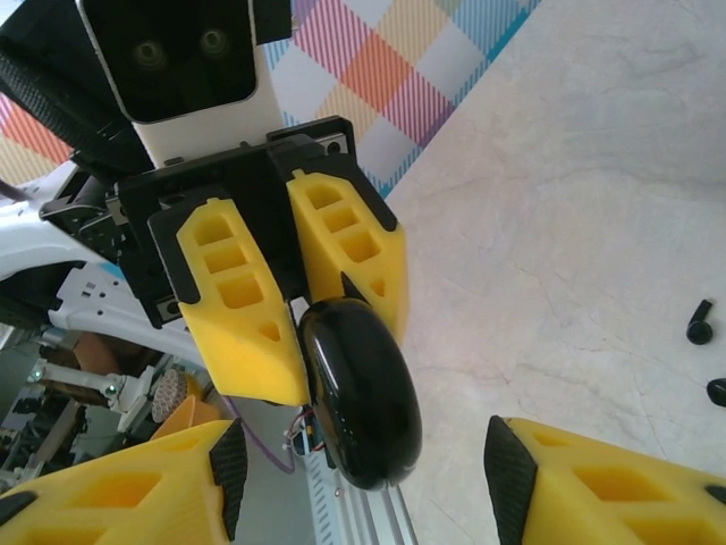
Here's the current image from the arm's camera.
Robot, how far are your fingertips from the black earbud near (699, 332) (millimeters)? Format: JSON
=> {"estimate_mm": 288}
